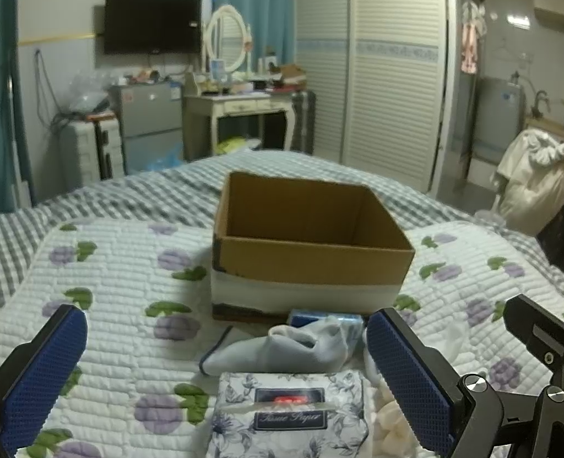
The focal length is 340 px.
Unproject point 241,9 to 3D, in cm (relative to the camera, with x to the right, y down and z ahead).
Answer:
(-25.2, -172.0, 225.8)

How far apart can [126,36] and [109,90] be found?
1.473 ft

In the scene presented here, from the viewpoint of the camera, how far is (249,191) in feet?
1.594

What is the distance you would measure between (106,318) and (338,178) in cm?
57.1

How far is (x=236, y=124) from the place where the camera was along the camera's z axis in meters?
2.510

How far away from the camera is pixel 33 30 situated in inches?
52.63

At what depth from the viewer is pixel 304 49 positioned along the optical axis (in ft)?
8.870

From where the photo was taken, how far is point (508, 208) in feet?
4.660

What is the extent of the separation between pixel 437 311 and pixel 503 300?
0.106 metres

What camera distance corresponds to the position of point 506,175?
4.861 ft

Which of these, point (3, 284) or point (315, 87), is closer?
point (3, 284)

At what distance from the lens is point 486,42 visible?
105.61 inches

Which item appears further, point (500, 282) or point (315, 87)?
point (315, 87)

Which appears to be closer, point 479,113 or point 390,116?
point 390,116

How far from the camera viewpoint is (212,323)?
36.5 cm

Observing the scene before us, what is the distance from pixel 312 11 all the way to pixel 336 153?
127.8 cm

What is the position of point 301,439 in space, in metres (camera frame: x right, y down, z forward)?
(0.019, 0.145, 0.204)

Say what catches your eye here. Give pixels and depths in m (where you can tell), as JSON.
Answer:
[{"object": "floral quilt", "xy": [117, 421], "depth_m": 0.242}, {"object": "tissue pack", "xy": [288, 427], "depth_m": 0.211}, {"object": "pale grey sock", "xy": [282, 347], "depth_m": 0.270}, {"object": "cardboard box", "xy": [310, 239]}]
